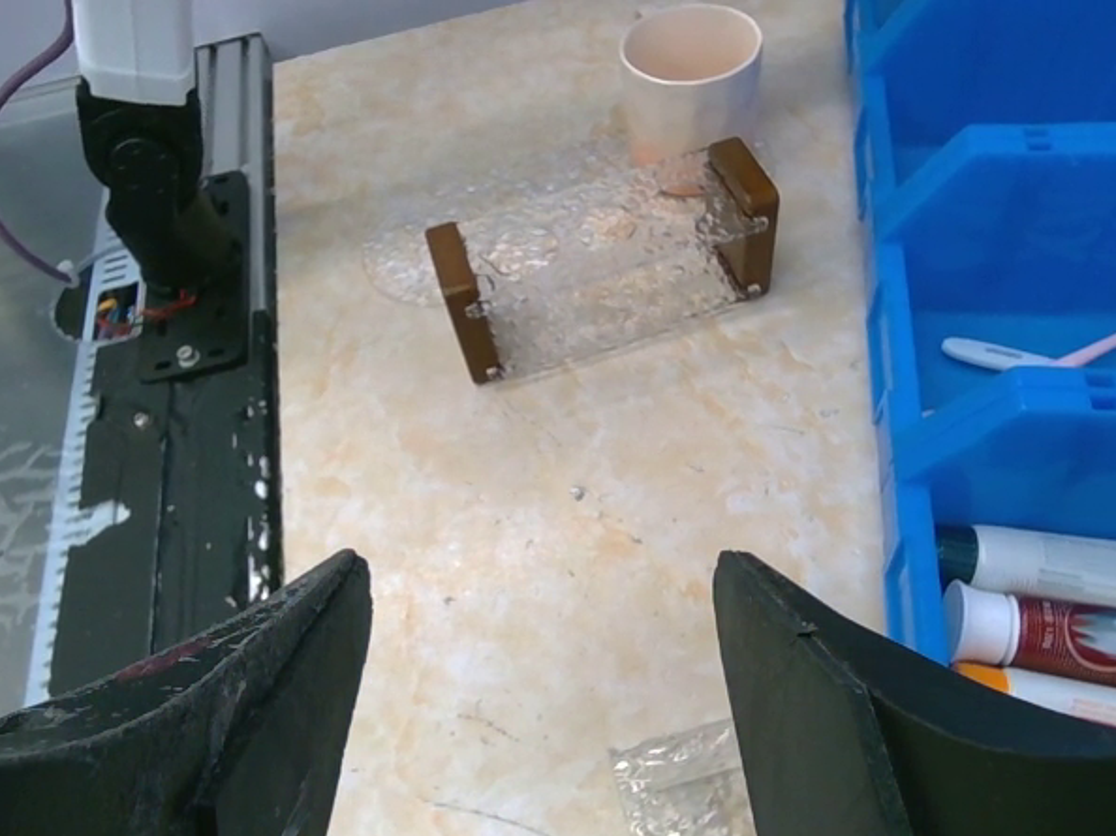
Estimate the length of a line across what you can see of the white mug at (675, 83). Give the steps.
Physical span ~ 8.0 cm
Endpoints: (623, 86), (757, 80)
Apparent span = sqrt((757 - 623)**2 + (86 - 80)**2) = 134 px
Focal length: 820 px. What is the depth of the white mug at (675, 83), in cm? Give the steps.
Depth = focal length * physical span / apparent span = 820 * 8.0 / 134 = 49.0 cm
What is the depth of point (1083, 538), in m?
0.367
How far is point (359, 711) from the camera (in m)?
0.391
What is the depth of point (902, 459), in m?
0.360
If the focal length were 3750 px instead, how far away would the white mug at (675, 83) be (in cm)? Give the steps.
Depth = focal length * physical span / apparent span = 3750 * 8.0 / 134 = 223.9 cm
